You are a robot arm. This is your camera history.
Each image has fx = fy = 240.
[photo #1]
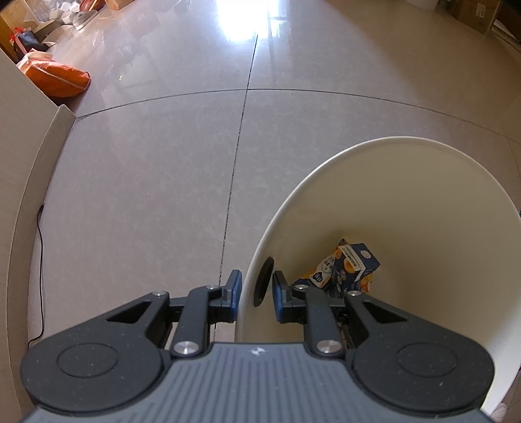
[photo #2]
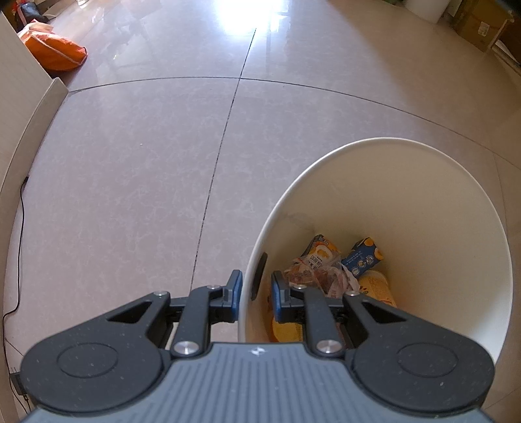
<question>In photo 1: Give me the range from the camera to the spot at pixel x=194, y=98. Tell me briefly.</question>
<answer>It's 49 cm away.</answer>
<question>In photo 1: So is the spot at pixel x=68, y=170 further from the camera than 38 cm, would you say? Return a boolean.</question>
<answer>True</answer>
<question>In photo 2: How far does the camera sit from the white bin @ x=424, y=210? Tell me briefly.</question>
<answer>Depth: 20 cm.</answer>
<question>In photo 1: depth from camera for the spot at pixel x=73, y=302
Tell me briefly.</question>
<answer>About 41 cm.</answer>
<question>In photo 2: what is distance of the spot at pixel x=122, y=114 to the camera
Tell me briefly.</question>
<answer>Roughly 46 cm.</answer>
